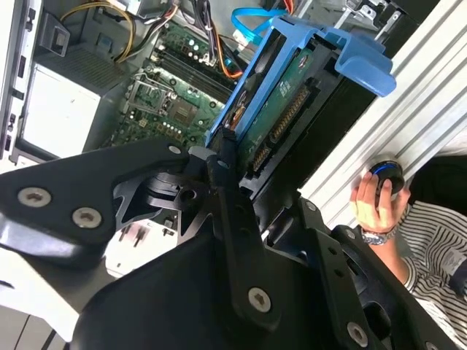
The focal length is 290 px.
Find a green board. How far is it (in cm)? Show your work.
Position in the image: (284, 91)
Opposite edges: (238, 161), (310, 51)
Size in the image = sqrt((310 - 238)^2 + (161 - 51)^2) = 131 px
Actual size: about 5.7 cm
Distance from the camera = focal length * actual size / size in the image = 290 * 5.7 / 131 = 12.6 cm
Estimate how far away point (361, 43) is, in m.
0.104
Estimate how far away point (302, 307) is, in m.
0.075
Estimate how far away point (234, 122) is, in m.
0.173
